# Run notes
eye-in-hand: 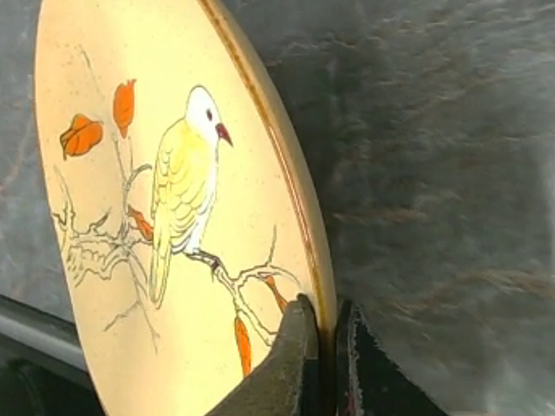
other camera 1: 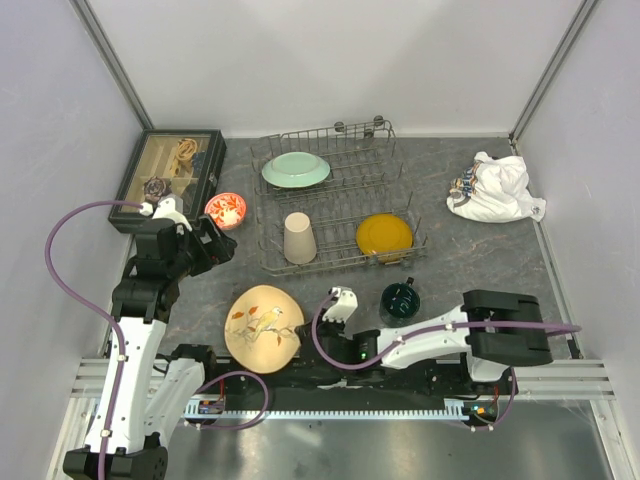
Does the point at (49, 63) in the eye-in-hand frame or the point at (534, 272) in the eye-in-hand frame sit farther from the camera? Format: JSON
{"answer": "point at (49, 63) in the eye-in-hand frame"}
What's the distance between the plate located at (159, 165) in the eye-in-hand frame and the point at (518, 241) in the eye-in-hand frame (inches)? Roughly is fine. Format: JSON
{"answer_in": 5}
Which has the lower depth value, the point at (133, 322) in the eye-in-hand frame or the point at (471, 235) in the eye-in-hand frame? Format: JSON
{"answer": "point at (471, 235) in the eye-in-hand frame"}
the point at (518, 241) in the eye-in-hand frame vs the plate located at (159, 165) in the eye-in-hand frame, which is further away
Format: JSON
{"answer": "plate located at (159, 165) in the eye-in-hand frame"}
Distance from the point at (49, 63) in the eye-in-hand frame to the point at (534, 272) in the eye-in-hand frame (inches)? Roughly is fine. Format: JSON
{"answer_in": 8}
